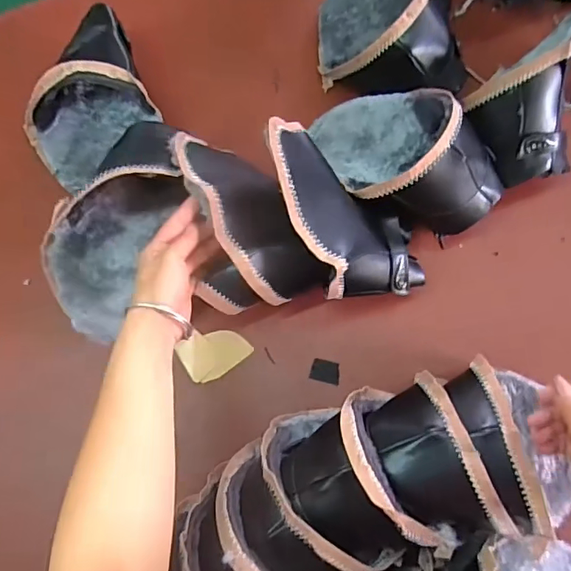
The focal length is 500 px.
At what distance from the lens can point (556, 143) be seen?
62.8 cm

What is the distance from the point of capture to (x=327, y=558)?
1.514ft

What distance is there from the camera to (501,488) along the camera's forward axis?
477mm

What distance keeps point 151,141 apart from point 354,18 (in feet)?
1.188

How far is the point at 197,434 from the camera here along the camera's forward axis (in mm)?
693

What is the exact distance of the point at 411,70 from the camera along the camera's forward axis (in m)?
0.670

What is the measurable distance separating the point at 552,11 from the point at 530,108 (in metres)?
0.229

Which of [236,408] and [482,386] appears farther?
[236,408]

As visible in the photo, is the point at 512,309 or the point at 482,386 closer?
the point at 482,386

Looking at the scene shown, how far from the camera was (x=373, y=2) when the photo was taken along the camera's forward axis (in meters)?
0.749

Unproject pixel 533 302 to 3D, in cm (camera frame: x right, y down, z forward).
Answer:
(34.4, 2.4, 67.6)

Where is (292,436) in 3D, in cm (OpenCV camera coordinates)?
(0.9, 17.7, 57.8)

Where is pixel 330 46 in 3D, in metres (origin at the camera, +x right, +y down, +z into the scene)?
(0.067, -0.355, 0.752)

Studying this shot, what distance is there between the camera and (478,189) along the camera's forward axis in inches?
24.12

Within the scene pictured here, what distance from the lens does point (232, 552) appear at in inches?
18.39

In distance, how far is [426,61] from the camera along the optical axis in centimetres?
65.4

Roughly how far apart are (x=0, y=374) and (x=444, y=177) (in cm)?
106.6

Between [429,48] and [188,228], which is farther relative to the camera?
[429,48]

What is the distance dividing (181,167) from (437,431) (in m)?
0.390

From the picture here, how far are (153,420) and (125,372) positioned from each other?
0.050m

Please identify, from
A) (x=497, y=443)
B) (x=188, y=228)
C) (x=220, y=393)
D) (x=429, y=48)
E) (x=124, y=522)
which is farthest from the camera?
(x=220, y=393)

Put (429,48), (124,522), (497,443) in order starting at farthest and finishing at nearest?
(429,48)
(497,443)
(124,522)

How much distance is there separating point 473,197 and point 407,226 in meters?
0.090
